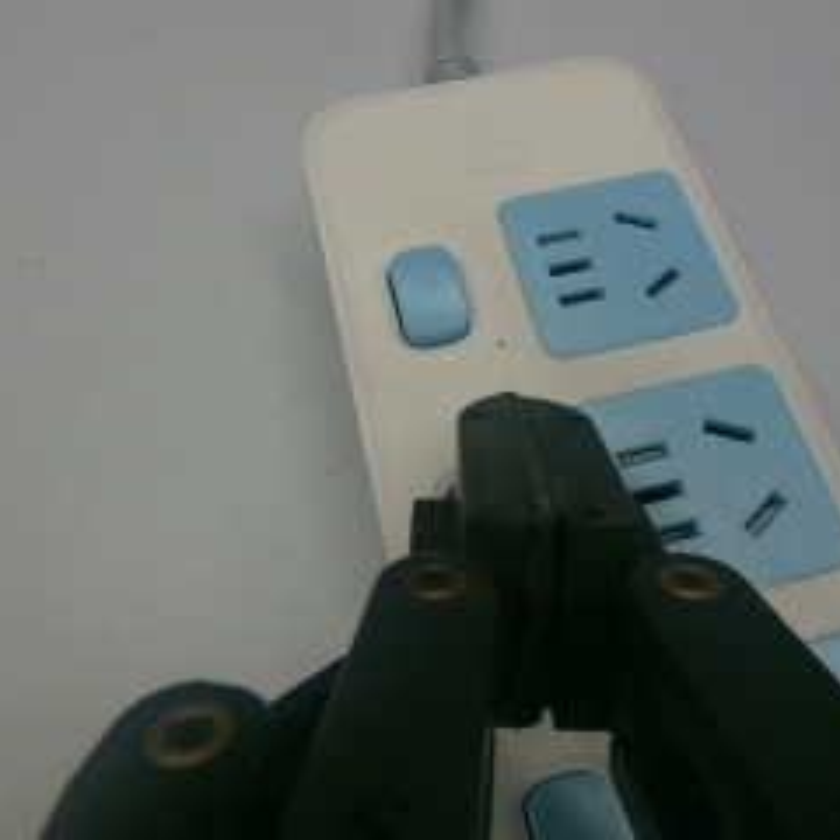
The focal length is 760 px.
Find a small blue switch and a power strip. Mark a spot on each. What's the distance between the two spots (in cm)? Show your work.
Small blue switch: pixel (428, 295), depth ≈ 12.6 cm
Power strip: pixel (411, 183), depth ≈ 13.9 cm
Gap in the image plane ≈ 2.3 cm
Depth gap = 13.9 - 12.6 = 1.3 cm
Total distance = √(gap in the image plane² + depth gap²) = √(2.3² + 1.3²) = 2.6 cm
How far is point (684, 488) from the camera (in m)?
0.112
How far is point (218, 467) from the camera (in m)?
0.147
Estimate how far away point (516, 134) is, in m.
0.144
